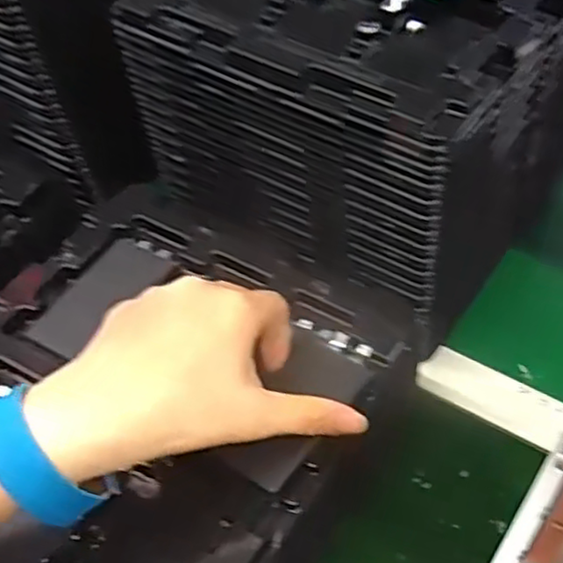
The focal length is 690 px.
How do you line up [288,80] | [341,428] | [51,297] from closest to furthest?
[341,428]
[288,80]
[51,297]

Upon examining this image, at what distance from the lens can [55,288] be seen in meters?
0.435

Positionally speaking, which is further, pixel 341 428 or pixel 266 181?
pixel 266 181

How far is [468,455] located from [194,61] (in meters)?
0.284

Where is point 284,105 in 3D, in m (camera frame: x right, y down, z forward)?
(0.005, -0.092, 0.405)

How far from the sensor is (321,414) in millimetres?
327

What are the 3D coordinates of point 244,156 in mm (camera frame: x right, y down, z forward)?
(-19, -72, 452)

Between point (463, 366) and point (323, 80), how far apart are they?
207 mm

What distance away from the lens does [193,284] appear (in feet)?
1.078

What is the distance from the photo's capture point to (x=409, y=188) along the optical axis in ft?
1.252

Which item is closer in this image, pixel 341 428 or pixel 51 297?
pixel 341 428

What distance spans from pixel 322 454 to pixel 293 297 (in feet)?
0.335

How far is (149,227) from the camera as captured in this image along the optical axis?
463mm

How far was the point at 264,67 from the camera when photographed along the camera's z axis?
15.84 inches

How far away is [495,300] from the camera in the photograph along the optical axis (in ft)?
1.660

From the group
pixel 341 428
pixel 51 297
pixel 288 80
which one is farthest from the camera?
pixel 51 297

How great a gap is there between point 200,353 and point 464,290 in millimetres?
258

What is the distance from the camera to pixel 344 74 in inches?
14.92

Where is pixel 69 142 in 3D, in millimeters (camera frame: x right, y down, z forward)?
(-146, -93, 558)

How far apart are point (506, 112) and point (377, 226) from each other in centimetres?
9.9

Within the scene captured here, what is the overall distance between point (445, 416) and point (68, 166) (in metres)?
0.338

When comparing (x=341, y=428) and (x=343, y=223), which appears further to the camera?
(x=343, y=223)

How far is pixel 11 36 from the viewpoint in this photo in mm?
503
